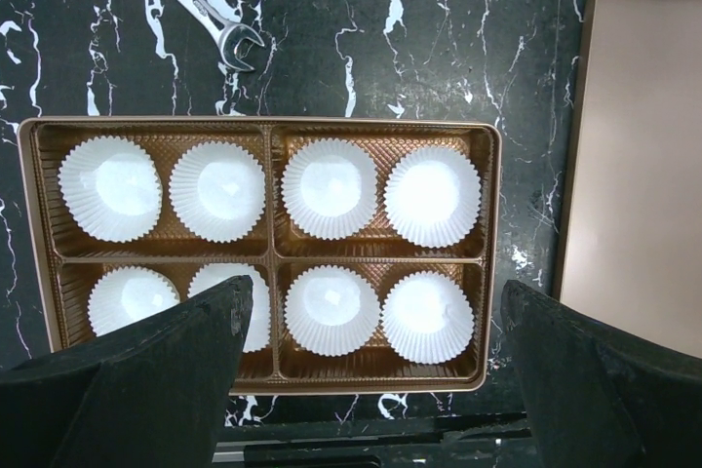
**Distance between end-effector fingertips and the small silver wrench? In cm, please. Digits only.**
26.3

**How much more must the gripper move forward for its fingers to be level with the brown rectangular tray near x=682, y=223? In cm, please. Digits only.**
15.7

**Left or right of the claw is the brown rectangular tray near x=682, y=223?**
right

